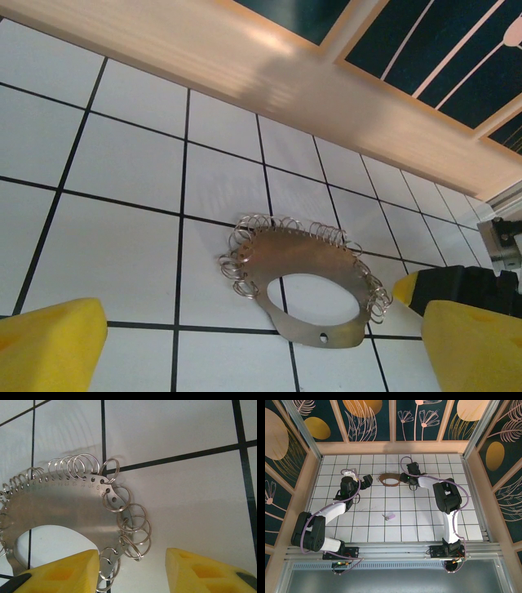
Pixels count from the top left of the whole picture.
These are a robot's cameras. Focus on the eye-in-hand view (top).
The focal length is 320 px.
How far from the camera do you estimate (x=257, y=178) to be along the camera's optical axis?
37.9 centimetres

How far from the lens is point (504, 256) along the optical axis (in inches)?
11.37

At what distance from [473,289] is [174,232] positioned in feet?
0.86

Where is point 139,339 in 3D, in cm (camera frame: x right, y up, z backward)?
(-8.2, -9.7, -21.9)

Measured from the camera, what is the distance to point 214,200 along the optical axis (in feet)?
1.08

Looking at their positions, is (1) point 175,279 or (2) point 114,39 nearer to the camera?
(1) point 175,279

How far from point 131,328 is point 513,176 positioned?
0.82m

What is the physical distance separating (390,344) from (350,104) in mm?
337

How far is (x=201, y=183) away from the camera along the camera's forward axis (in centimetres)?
33.2

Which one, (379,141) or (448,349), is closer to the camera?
(448,349)

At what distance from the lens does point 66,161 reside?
0.890 feet

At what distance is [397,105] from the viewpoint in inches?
20.02

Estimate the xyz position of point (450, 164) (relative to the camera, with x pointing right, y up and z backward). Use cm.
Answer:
(38.2, 6.6, -64.0)

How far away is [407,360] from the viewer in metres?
0.33

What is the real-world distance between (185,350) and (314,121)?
0.39 metres

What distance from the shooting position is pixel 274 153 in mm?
426
